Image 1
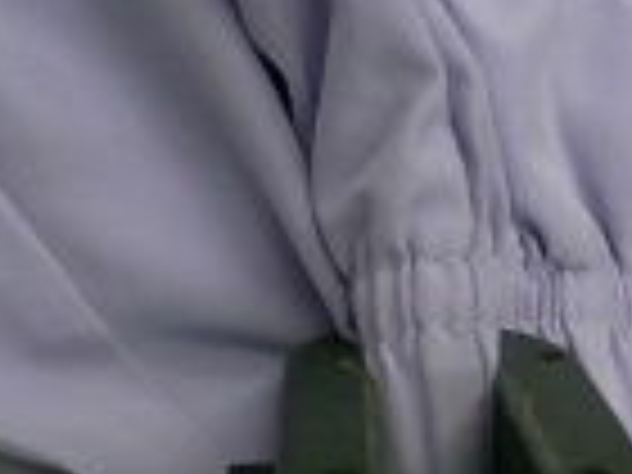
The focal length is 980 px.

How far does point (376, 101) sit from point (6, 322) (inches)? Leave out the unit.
1.5
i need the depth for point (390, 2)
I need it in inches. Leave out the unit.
3.7
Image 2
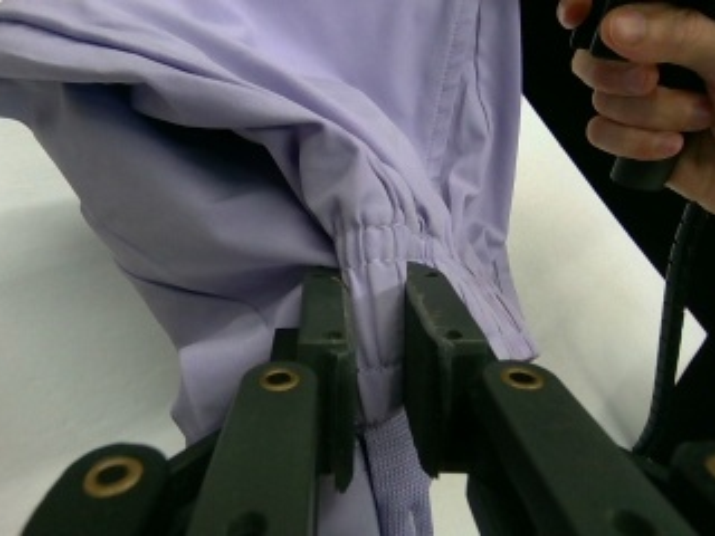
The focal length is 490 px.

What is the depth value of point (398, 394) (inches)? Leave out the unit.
4.2
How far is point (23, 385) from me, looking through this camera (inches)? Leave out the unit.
7.1
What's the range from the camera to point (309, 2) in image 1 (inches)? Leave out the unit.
3.7
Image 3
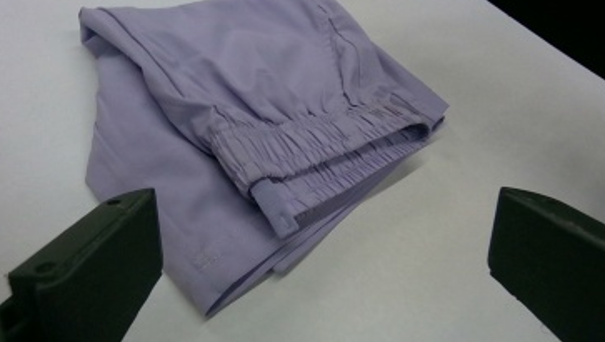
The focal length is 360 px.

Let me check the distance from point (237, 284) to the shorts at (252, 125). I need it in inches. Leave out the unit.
3.5
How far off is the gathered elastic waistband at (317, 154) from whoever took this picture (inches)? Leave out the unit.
8.1
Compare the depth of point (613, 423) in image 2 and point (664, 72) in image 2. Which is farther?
point (613, 423) in image 2
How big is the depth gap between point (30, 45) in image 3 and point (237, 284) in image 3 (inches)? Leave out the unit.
2.4
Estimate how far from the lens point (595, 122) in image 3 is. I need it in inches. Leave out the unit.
14.6
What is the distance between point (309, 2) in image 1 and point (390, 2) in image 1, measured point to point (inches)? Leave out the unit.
0.3
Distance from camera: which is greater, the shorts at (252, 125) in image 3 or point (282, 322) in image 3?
shorts at (252, 125) in image 3
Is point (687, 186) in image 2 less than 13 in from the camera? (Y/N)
Y
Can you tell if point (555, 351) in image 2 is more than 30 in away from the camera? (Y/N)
N
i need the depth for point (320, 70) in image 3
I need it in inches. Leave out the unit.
10.9
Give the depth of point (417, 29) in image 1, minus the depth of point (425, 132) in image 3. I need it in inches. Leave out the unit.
-6.1
